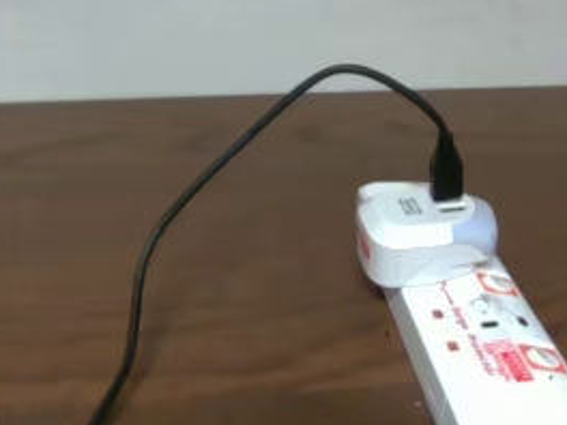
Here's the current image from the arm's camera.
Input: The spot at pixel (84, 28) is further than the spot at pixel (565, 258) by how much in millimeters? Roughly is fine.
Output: 158 mm
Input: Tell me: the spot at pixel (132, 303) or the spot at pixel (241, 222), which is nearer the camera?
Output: the spot at pixel (132, 303)
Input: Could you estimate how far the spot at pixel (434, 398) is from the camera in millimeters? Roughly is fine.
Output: 304 mm
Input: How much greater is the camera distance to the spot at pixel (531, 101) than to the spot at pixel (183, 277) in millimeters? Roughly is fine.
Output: 213 mm
